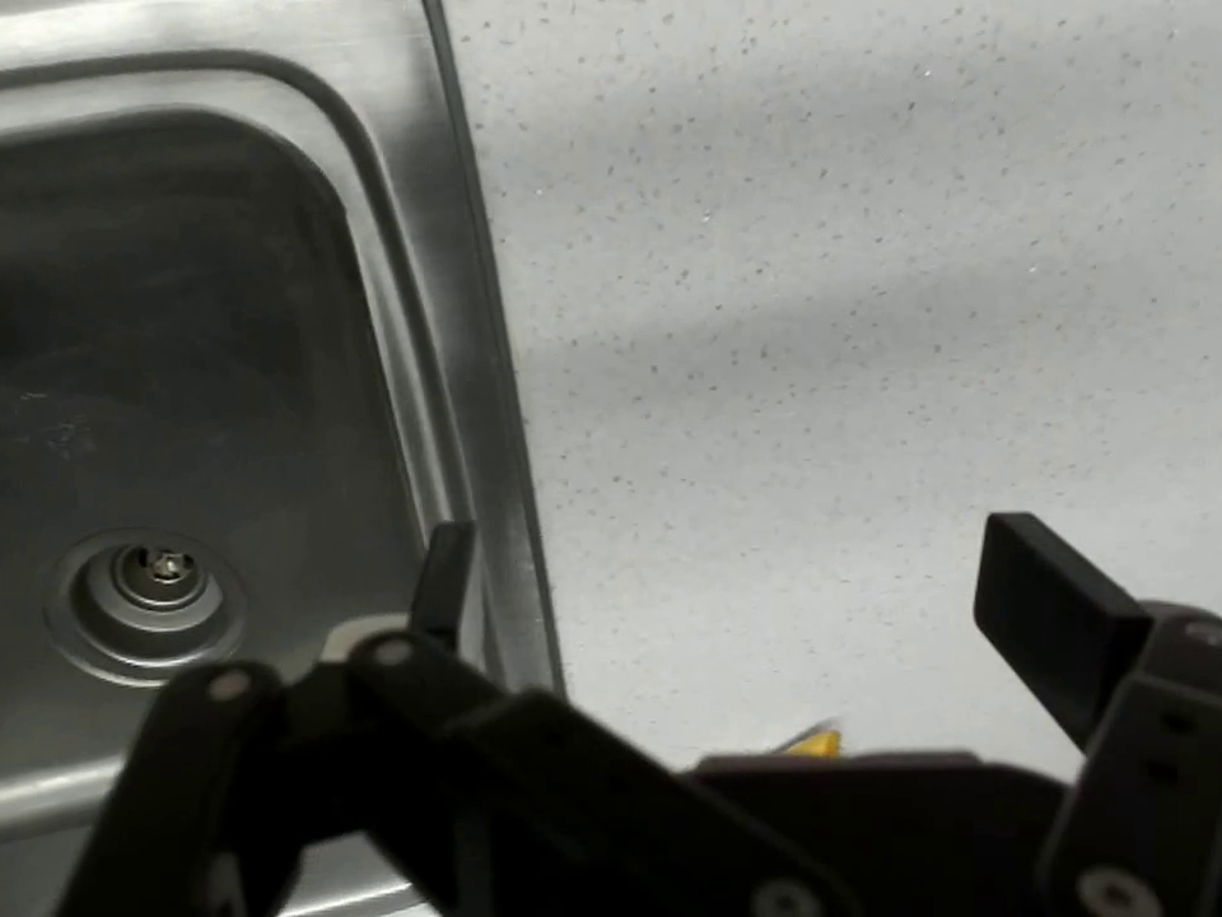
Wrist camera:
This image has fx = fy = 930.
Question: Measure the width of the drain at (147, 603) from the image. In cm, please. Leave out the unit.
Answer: 11.2

